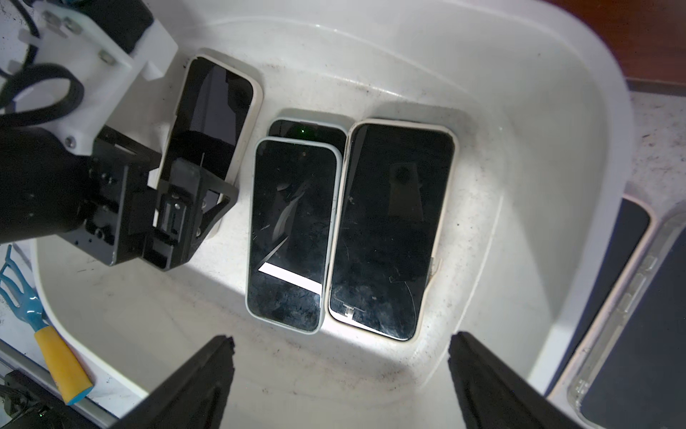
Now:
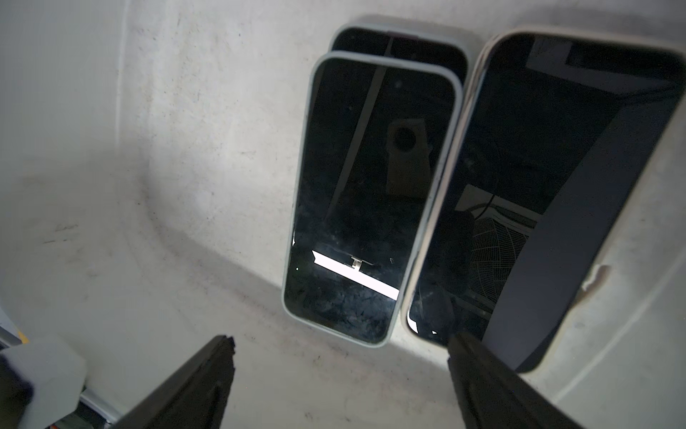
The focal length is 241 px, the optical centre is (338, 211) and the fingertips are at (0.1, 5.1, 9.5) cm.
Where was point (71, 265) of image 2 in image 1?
[96, 287]
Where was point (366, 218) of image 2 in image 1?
[295, 239]
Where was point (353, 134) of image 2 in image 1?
[282, 185]
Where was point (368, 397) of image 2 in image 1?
[314, 377]
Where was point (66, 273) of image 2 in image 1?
[92, 293]
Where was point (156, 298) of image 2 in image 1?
[156, 310]
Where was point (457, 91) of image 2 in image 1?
[337, 157]
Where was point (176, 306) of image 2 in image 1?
[171, 316]
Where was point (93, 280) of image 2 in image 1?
[110, 298]
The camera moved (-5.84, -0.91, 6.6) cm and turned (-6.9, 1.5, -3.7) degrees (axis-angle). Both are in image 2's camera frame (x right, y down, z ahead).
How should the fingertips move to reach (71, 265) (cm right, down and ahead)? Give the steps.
Same point in image 1: (96, 287)
Lens distortion: small, but non-square pixels can throw off triangulation
Depth ≈ 16.4 cm
Right of the camera ≈ -18.3 cm
Down from the camera ≈ 3.4 cm
From the fingertips = (right, down, depth) − fingertips = (-18.3, 3.4, 16.4) − (0.1, 5.1, 9.5) = (-18.4, -1.7, 6.9) cm
If I closed now, would that point be between the fingertips? no
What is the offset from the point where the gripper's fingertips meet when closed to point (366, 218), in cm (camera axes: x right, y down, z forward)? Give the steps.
Same point in image 1: (295, 239)
Lens distortion: small
Corrected for the turn = (295, 239) rotated by (6.9, -1.5, 3.7) degrees = (288, 207)
Shift in x = 288 − 366 = -78 px
Pixels from centre = 288 − 338 = -50 px
Depth = (focal length × move right − pixels from centre × move ahead) ÷ shift = (241 × (-5.84) − (-50) × 6.6) ÷ (-78) = (-1407.44 − (-330)) ÷ (-78) = -1077.44 ÷ (-78) = 13.8 cm
Right of the camera = (x − centre x) × depth ÷ focal length = (366 − 338) × 13.8 ÷ 241 = 1.6 cm
Down from the camera = (y − centre y) × depth ÷ focal length = (218 − 211) × 13.8 ÷ 241 = 0.4 cm
From the fingertips = (right, down, depth) − fingertips = (1.6, 0.4, 13.8) − (0.1, 5.1, 9.5) = (1.5, -4.7, 4.3) cm
If I closed now, would that point be between the fingertips? no
